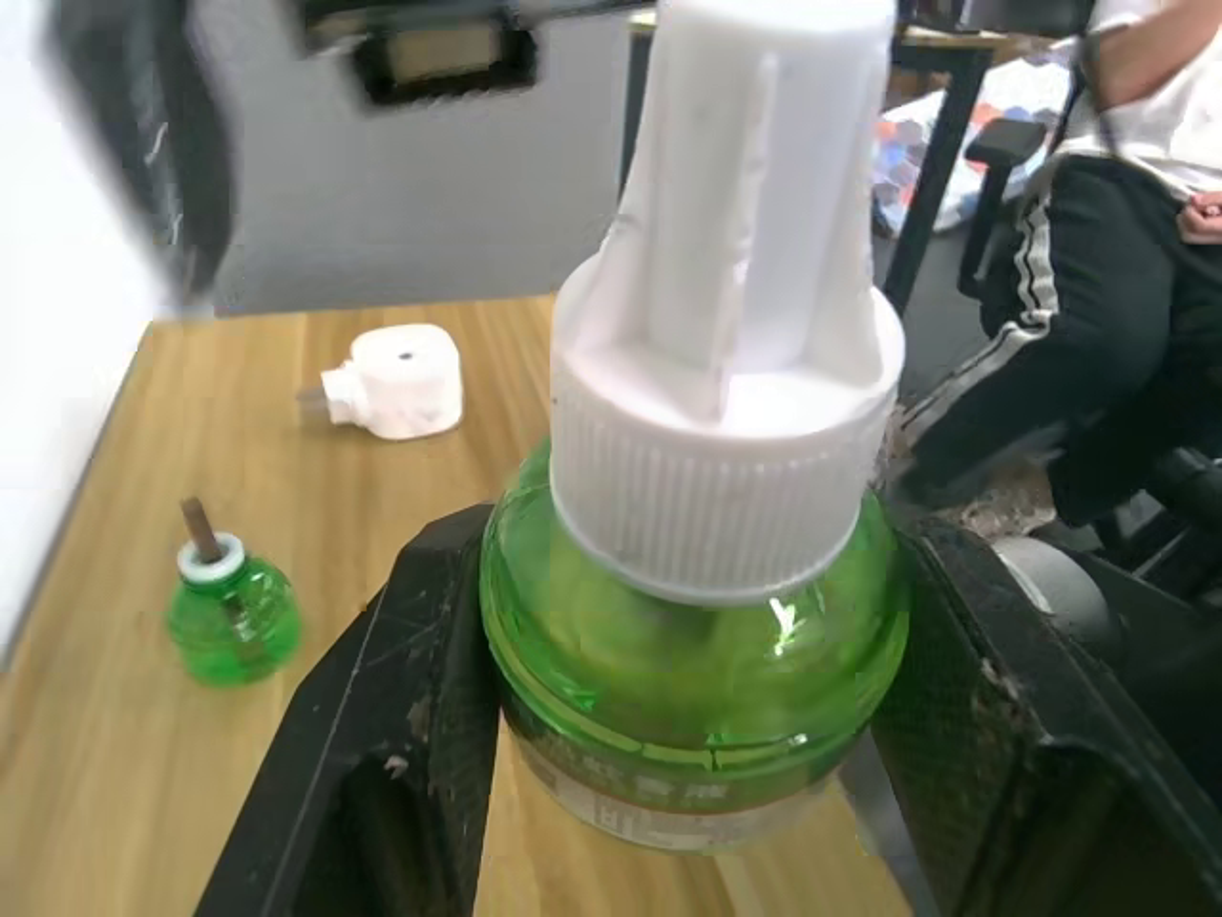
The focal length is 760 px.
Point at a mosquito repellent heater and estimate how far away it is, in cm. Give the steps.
Position in the image: (394, 381)
Edge pixels: (375, 329), (386, 439)
Size in pixels = √((386 − 375)² + (439 − 329)²) = 111 px
Actual size ≈ 5.9 cm
Distance from the camera = focal length × actual size / size in pixels = 760 × 5.9 / 111 = 40.4 cm
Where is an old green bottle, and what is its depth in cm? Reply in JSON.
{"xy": [230, 608], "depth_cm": 24.8}
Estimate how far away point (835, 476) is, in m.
0.057
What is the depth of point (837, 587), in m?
0.066
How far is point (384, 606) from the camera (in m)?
0.067
